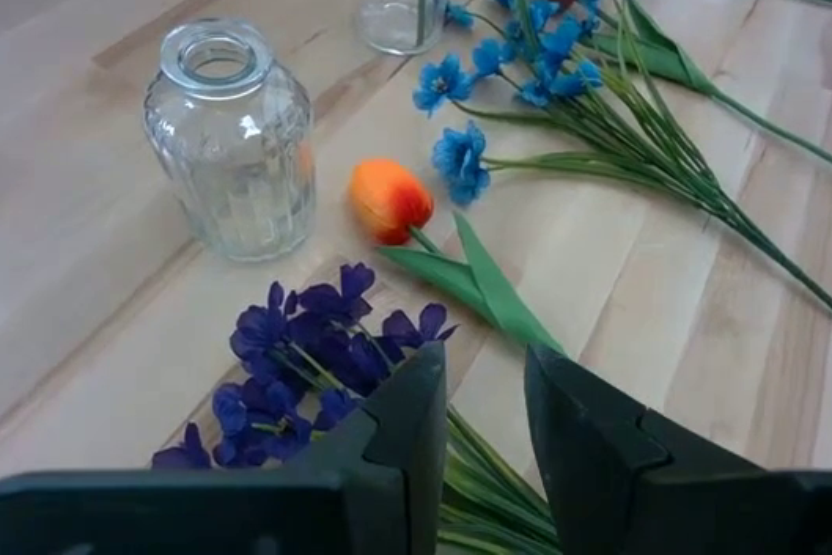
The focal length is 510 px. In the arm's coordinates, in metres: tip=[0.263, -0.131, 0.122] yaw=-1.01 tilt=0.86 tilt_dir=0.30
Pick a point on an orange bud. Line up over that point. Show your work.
Orange bud: pixel (390, 195)
Going straight down, the gripper lands at: (385, 447)
Gap right in the picture ≈ -0.008 m
Gap up in the picture ≈ 0.110 m
Picture right, in the arm's axes = (cos(yaw), sin(yaw)) = (cos(-1.01), sin(-1.01)) = (0.532, -0.847)
Picture up, in the arm's axes = (-sin(yaw), cos(yaw)) = (0.847, 0.532)
Move = gap right × picture right + gap up × picture up = -0.008 × (0.532, -0.847) + 0.110 × (0.847, 0.532) = (0.089, 0.065) m
New position = tip + move = (0.263, -0.131) + (0.089, 0.065) = (0.352, -0.066) m
Length of the move = √(0.089² + 0.065²) = 0.110 m
Lined up to begin with (within 0.02 m)? 0.110 ≥ 0.02, so no
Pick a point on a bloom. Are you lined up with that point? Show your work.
Bloom: pixel (456, 156)
Going straight down, the gripper lands at: (385, 447)
Gap right in the picture ≈ 0.026 m
Gap up in the picture ≈ 0.143 m
Picture right, in the arm's axes = (cos(yaw), sin(yaw)) = (cos(-1.01), sin(-1.01)) = (0.532, -0.847)
Picture up, in the arm's axes = (-sin(yaw), cos(yaw)) = (0.847, 0.532)
Move = gap right × picture right + gap up × picture up = 0.026 × (0.532, -0.847) + 0.143 × (0.847, 0.532) = (0.135, 0.054) m
New position = tip + move = (0.263, -0.131) + (0.135, 0.054) = (0.398, -0.077) m
Length of the move = √(0.135² + 0.054²) = 0.145 m
Lined up (within 0.02 m)? 0.145 ≥ 0.02, so no
